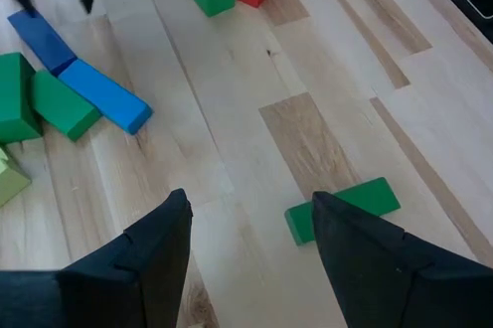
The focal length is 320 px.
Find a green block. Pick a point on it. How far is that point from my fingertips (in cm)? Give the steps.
Where the fingertips would meet: pixel (251, 208), depth ≈ 11.0 cm
Green block: pixel (65, 109), depth ≈ 23.9 cm
Forward = object depth - fingertip depth = 23.9 - 11.0 = 12.9 cm
Right of the fingertips ≈ -12.7 cm
Down from the fingertips ≈ -5.1 cm
Straight-line distance = √(forward² + right² + down²) = √(12.9² + (-12.7)² + (-5.1)²) = 18.8 cm
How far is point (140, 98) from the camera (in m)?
0.262
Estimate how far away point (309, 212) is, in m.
0.215
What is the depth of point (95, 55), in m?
0.279
